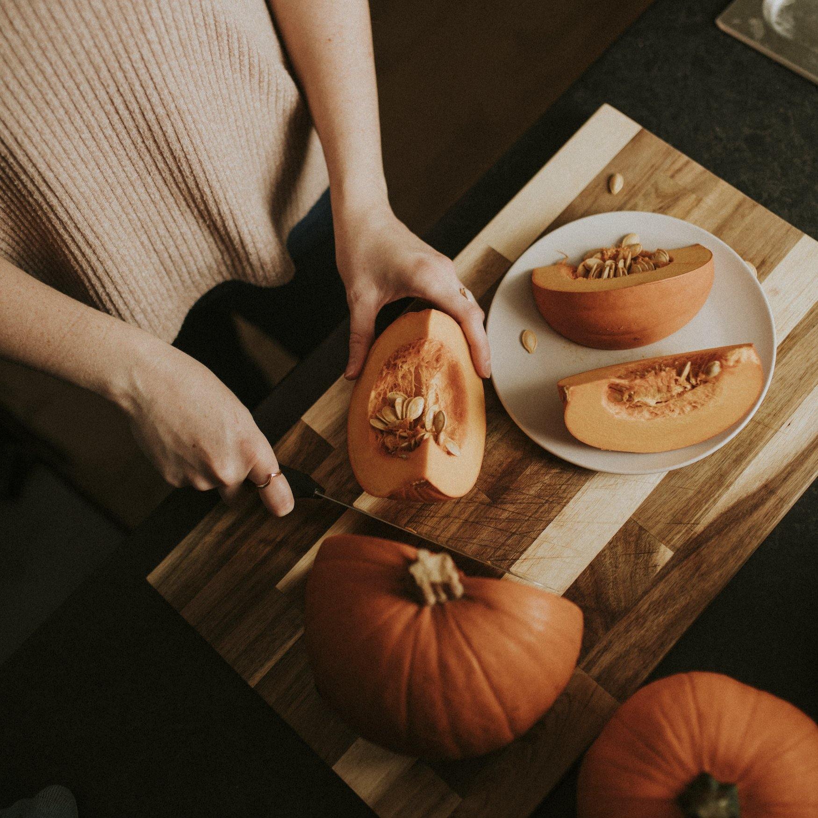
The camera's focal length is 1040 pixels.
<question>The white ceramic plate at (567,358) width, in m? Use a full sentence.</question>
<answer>From the image, the width of the white ceramic plate at (567,358) is estimated at 0.233 m.</answer>
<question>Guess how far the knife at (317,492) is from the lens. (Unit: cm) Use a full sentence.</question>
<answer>The depth of the knife at (317,492) is 83.9 cm.</answer>
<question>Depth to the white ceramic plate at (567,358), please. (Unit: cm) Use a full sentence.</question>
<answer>Relative to the camera, the white ceramic plate at (567,358) sits at a depth of 86.5 cm.</answer>
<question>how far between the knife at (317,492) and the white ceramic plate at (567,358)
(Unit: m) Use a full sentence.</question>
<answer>The real-world distance between the knife at (317,492) and the white ceramic plate at (567,358) is approximately 0.234 m.</answer>
